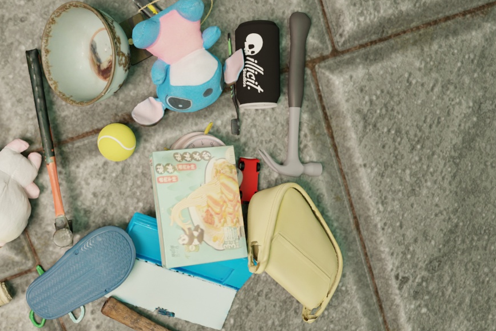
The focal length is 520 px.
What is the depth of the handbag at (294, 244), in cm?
96.5
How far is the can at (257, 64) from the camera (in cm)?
95.2
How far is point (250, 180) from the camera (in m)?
0.979
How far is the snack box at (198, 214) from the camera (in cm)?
88.7
